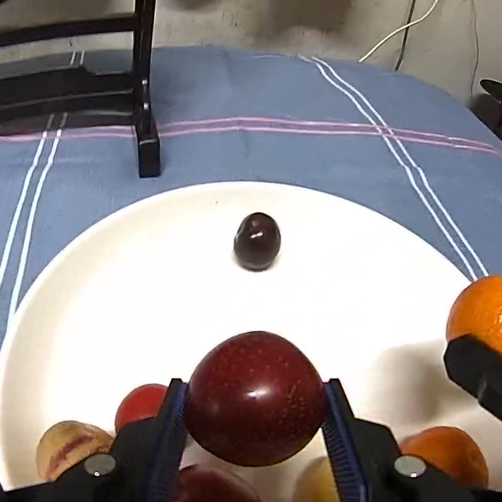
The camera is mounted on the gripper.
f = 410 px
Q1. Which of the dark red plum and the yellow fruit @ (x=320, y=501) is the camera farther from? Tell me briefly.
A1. The yellow fruit, I'd say.

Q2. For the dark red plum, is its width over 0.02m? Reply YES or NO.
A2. YES.

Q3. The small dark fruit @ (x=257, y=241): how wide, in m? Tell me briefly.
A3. About 0.026m, judging by the image.

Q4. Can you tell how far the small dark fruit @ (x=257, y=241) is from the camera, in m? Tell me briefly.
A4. The small dark fruit @ (x=257, y=241) sits about 0.222m away.

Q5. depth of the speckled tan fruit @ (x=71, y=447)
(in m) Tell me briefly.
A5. Depth: 0.117m.

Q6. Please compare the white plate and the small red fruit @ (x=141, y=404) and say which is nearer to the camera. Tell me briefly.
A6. That's the small red fruit.

